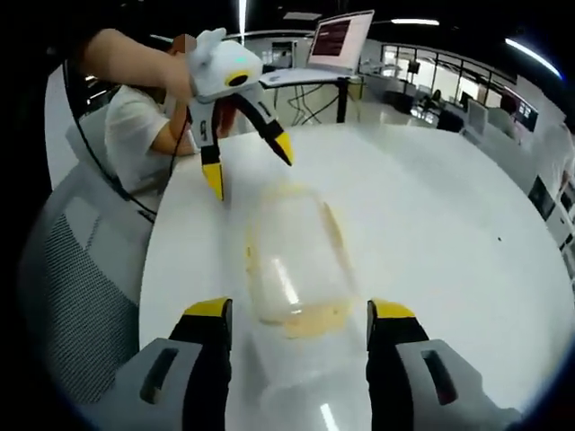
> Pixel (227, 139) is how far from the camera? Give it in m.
0.451 m
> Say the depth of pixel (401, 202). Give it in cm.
27.5 cm
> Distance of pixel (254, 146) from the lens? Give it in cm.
40.8 cm
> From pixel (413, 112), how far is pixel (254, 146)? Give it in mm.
4931 mm
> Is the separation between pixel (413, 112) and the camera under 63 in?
nope
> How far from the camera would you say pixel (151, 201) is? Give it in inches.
16.6 in
